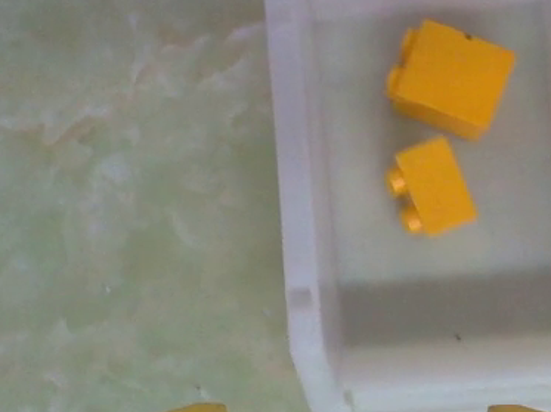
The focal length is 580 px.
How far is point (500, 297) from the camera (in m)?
0.25
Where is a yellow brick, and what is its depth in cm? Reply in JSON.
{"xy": [448, 79], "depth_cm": 22.3}
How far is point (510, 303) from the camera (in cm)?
25.1
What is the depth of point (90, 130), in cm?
26.2
